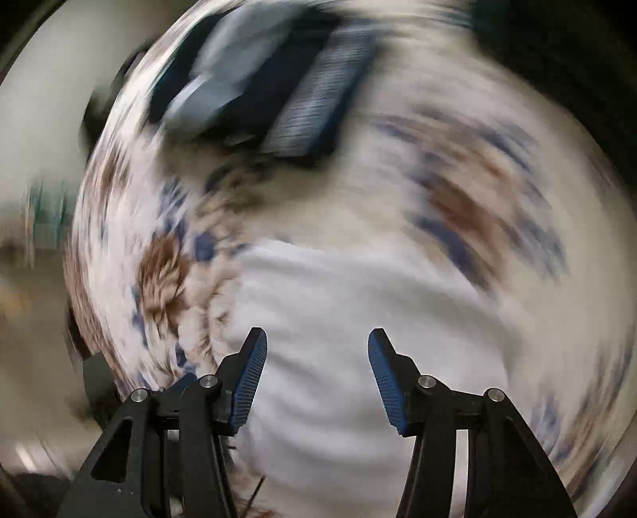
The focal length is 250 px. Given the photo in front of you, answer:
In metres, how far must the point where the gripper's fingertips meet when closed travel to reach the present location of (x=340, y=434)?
0.182

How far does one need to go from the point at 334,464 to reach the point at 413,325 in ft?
0.661

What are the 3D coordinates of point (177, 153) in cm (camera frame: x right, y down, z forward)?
(-24.1, -21.3, 34.7)

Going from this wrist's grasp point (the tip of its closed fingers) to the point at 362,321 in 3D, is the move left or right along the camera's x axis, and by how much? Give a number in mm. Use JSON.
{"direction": "right", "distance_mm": 46}

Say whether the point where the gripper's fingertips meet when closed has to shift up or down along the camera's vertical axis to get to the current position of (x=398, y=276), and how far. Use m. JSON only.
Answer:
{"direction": "up", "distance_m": 0.034}

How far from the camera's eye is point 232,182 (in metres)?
0.309

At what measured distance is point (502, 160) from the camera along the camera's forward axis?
19.5 centimetres

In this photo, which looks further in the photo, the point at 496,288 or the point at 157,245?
the point at 157,245

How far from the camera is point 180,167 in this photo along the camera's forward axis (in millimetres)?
344

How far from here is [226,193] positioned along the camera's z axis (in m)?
0.312

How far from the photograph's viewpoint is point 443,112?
0.213 metres

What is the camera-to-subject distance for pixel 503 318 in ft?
0.639

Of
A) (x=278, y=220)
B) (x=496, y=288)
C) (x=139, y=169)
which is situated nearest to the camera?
(x=496, y=288)

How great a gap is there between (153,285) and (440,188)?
17.55 inches

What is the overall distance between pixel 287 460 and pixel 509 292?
0.335 m

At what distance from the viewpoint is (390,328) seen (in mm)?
224

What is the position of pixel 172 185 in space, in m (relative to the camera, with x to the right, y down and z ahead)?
(-0.240, -0.151, 0.348)

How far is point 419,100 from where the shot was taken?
8.67 inches

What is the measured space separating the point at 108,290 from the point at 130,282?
0.393ft

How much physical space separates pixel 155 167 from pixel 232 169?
205 millimetres

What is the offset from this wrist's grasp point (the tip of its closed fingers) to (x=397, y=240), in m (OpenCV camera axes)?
(0.081, -0.069, 0.101)

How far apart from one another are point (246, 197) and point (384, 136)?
0.613 feet

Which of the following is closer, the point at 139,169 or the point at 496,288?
the point at 496,288

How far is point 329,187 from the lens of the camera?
25.4 cm

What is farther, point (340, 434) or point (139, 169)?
point (139, 169)

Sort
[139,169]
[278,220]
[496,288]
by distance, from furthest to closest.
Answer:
[139,169]
[278,220]
[496,288]

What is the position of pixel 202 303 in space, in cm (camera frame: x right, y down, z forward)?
(-16.0, 4.2, 32.6)
